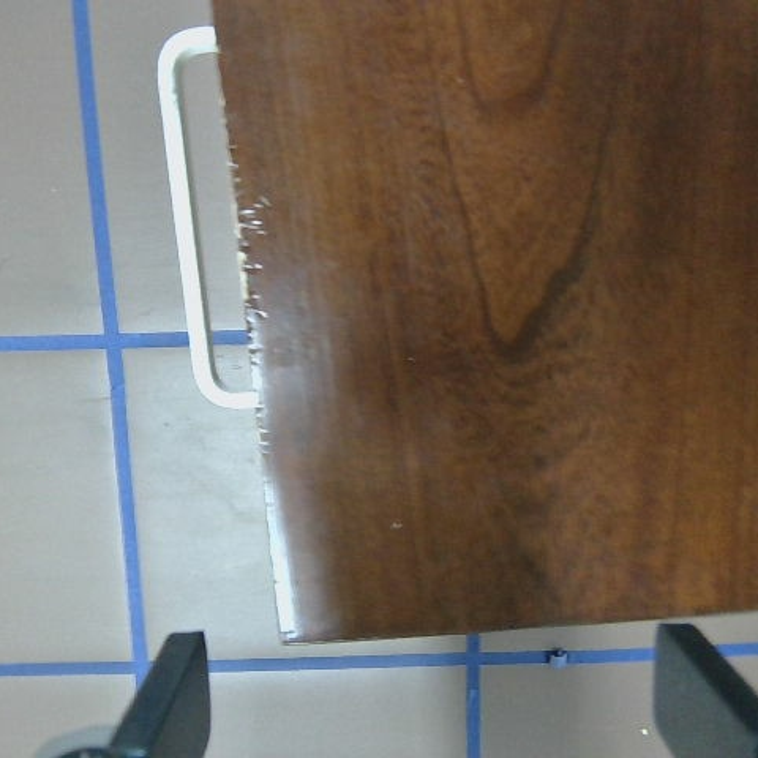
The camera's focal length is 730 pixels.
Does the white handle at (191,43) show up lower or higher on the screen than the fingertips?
Higher
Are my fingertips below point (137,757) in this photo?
No
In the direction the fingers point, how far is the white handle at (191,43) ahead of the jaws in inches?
~7.2 inches
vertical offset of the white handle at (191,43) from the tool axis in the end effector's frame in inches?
7.3 inches up
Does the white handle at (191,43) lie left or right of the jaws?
Left
